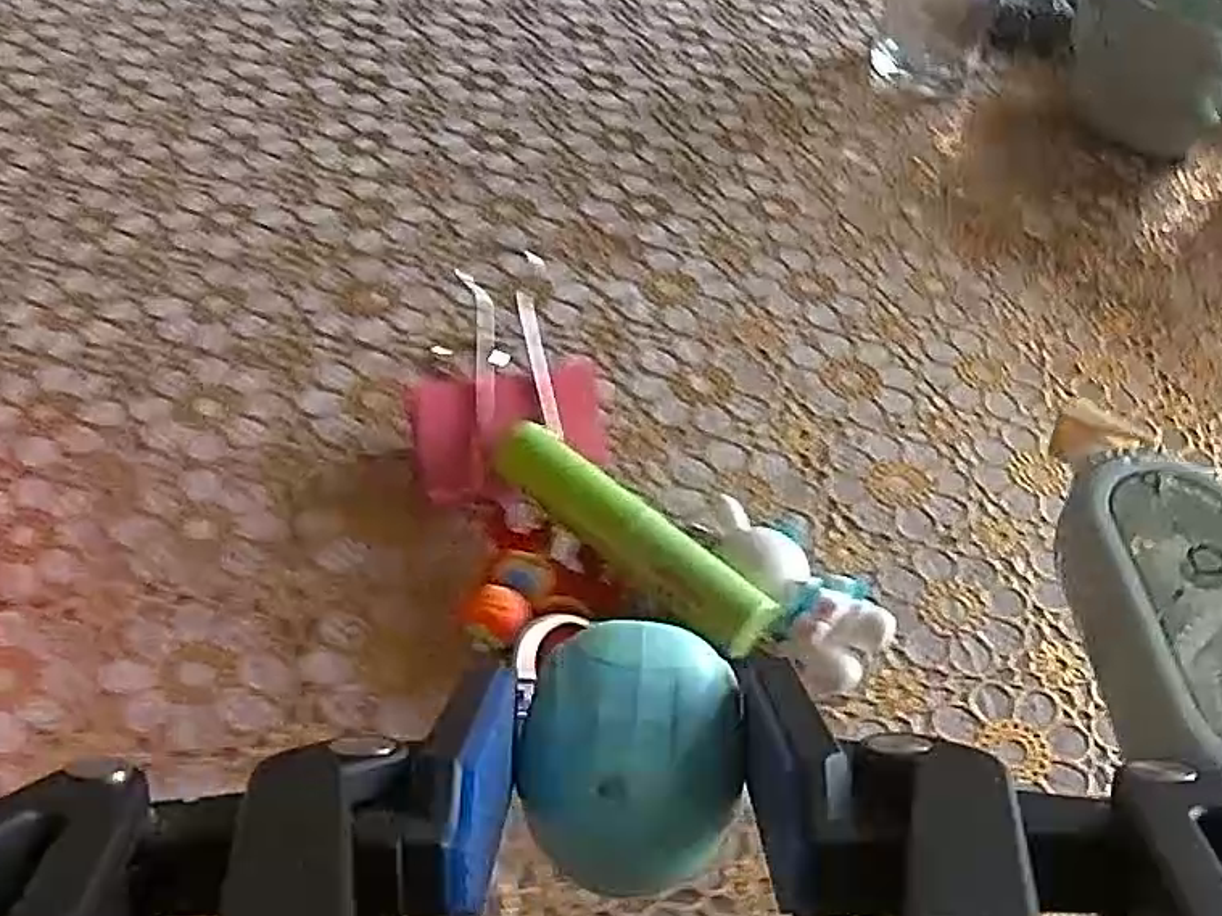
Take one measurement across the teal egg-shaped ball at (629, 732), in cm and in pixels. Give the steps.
True size ≈ 3.5 cm
Edges: (629, 620), (629, 895)
Size in the image = 895 − 620 = 275 px
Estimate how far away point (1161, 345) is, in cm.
41.3
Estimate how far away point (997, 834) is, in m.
0.09
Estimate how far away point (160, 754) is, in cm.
25.0
